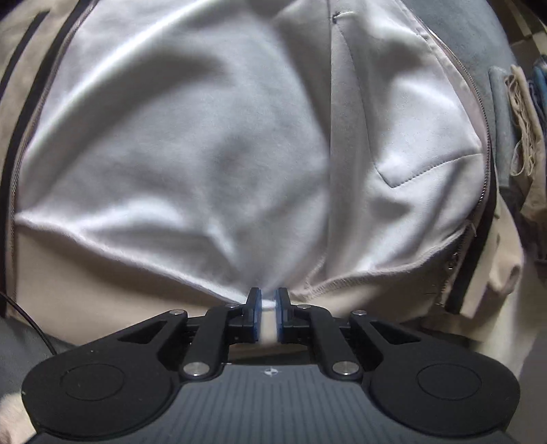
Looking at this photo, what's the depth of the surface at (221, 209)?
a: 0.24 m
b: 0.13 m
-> b
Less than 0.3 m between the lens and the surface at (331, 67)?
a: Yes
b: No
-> a
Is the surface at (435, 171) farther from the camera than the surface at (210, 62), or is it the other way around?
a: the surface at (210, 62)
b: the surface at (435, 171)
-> b
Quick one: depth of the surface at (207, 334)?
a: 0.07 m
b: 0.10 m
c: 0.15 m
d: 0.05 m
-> a
